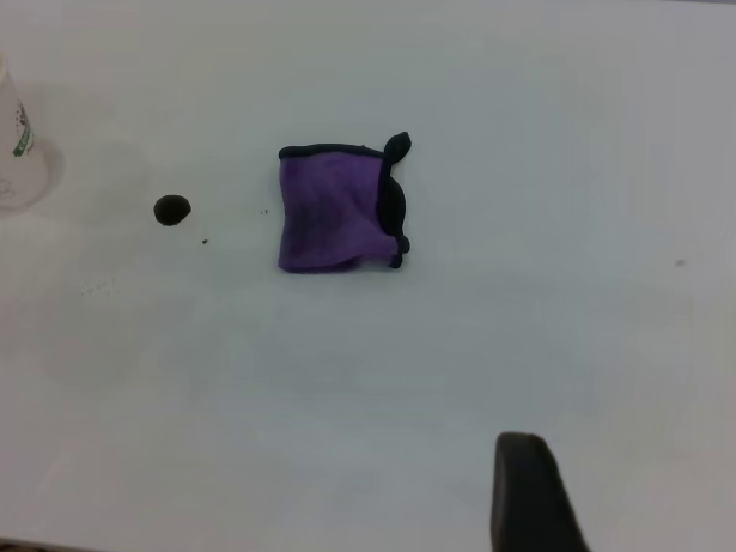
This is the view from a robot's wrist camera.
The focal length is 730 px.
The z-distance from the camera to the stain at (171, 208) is 602 mm.
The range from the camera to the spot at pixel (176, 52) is 702 mm.
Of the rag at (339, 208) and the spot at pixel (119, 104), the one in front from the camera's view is the rag at (339, 208).
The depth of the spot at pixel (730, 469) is 466 mm.
